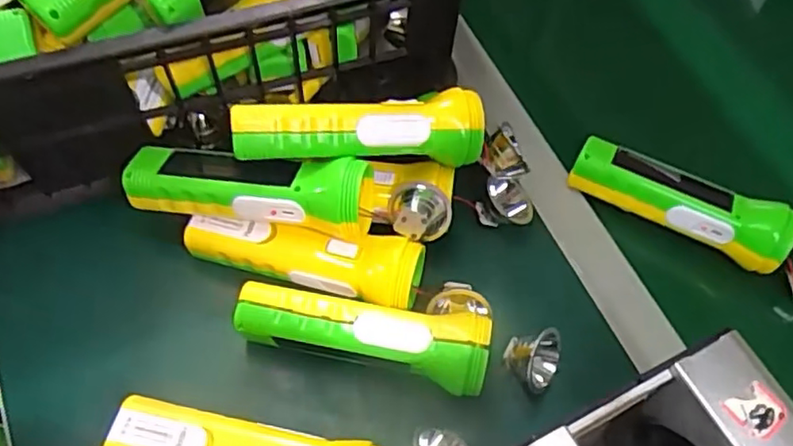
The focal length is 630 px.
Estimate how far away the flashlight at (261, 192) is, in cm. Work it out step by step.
Endpoints: (122, 184), (360, 198)
Real size ~ 16.0 cm
Size in the image = sqrt((360 - 122)**2 + (198 - 184)**2) = 238 px
Distance from the camera = focal length * real size / size in the image = 630 * 16.0 / 238 = 42.4 cm
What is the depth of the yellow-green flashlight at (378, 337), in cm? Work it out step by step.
Endpoints: (234, 308), (489, 357)
Real size ~ 17.2 cm
Size in the image = sqrt((489 - 234)**2 + (357 - 308)**2) = 260 px
Distance from the camera = focal length * real size / size in the image = 630 * 17.2 / 260 = 41.7 cm
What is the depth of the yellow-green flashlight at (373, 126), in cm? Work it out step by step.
Endpoints: (229, 126), (486, 126)
Real size ~ 17.0 cm
Size in the image = 486 - 229 = 257 px
Distance from the camera = focal length * real size / size in the image = 630 * 17.0 / 257 = 41.7 cm
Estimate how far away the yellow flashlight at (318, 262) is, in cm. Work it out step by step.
Endpoints: (183, 231), (421, 278)
Real size ~ 17.1 cm
Size in the image = sqrt((421 - 183)**2 + (278 - 231)**2) = 243 px
Distance from the camera = focal length * real size / size in the image = 630 * 17.1 / 243 = 44.3 cm
